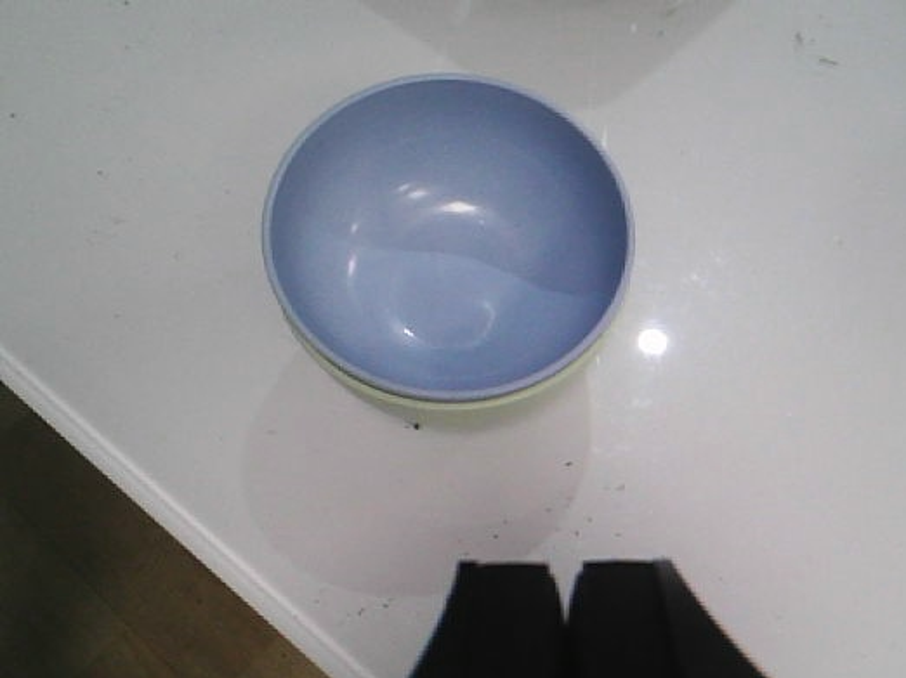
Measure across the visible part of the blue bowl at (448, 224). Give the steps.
Real size ≈ 13.4 cm
Opposite edges: (264, 239), (630, 239)
Size in the image = 630 - 264 = 366 px
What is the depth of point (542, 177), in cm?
35.5
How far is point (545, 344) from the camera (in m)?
0.34
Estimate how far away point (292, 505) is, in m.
0.34
